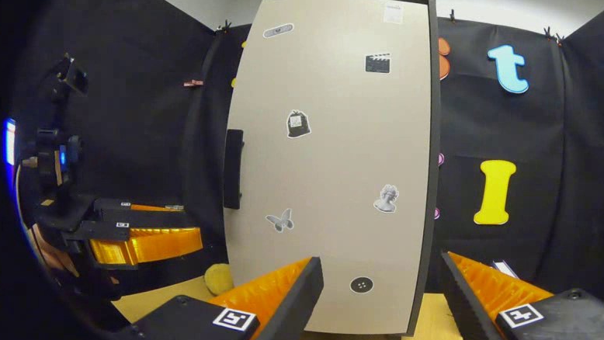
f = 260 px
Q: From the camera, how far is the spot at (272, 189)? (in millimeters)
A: 411mm
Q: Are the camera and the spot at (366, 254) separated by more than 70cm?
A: nope
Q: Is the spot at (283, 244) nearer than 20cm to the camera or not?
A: nope
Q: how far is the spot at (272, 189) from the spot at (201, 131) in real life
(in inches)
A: 36.1in
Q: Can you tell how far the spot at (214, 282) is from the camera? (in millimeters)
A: 713mm
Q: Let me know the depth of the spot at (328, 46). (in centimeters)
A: 39.1cm
